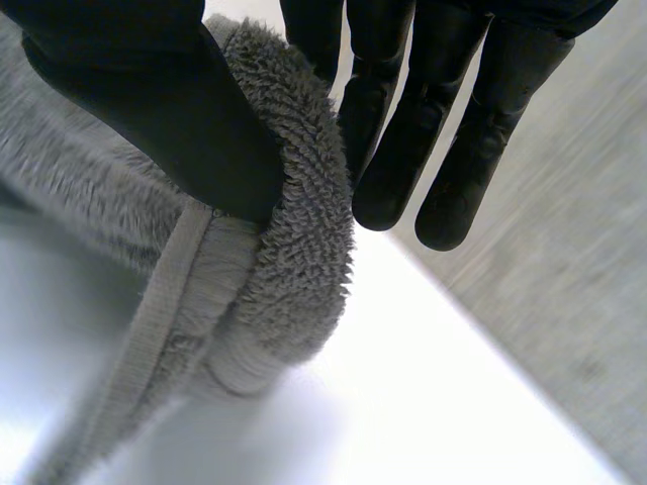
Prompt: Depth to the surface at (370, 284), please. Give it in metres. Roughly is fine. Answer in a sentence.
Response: In camera coordinates, the surface at (370, 284) has a depth of 0.59 m.

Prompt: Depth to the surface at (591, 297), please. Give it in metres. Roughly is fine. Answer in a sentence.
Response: In camera coordinates, the surface at (591, 297) has a depth of 0.53 m.

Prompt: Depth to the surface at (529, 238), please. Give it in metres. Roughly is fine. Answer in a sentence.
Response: In camera coordinates, the surface at (529, 238) has a depth of 0.58 m.

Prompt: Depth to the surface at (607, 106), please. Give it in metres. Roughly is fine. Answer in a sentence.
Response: In camera coordinates, the surface at (607, 106) has a depth of 0.52 m.

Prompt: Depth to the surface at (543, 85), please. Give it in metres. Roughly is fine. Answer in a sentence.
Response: In camera coordinates, the surface at (543, 85) has a depth of 0.57 m.

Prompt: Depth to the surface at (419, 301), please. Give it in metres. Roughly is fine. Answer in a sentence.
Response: In camera coordinates, the surface at (419, 301) has a depth of 0.62 m.

